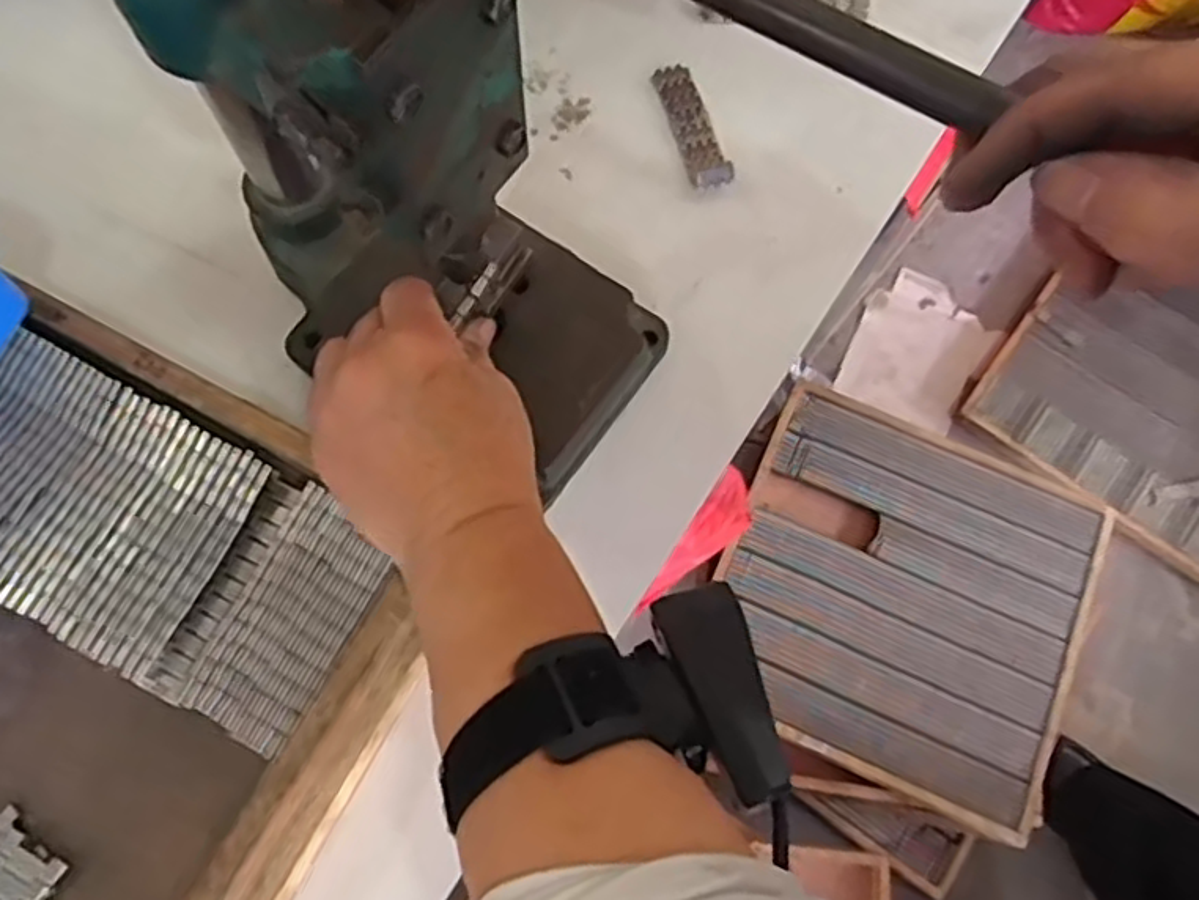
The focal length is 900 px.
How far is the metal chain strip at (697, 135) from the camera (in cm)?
46.7
